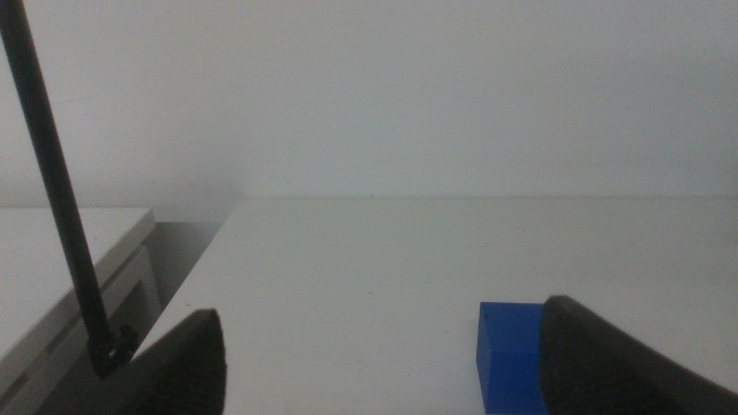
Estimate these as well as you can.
- Would a robot be mistaken if it reported that the blue cube at (509, 318) appears left of the thin black rod at (39, 131) in the camera image?
- yes
- Seen from the camera, does reaching the blue cube at (509, 318) from its left put the hand between the thin black rod at (39, 131) and the blue cube at (509, 318)?
- yes
